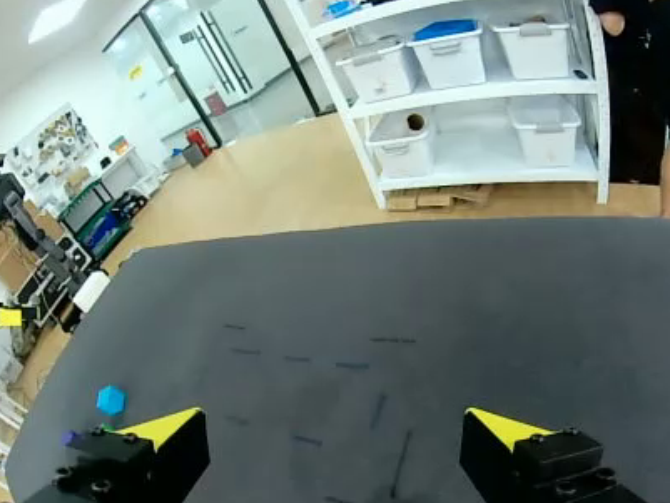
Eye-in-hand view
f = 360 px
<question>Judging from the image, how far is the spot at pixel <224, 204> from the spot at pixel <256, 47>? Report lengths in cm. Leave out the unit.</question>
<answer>182.9</answer>
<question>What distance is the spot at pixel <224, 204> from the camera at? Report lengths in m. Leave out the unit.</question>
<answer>2.804</answer>
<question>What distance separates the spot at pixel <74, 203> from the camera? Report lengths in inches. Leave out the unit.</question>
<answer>142.7</answer>
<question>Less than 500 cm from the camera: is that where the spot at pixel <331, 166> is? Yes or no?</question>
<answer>yes</answer>
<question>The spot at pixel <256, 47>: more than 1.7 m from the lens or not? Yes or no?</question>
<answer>yes</answer>
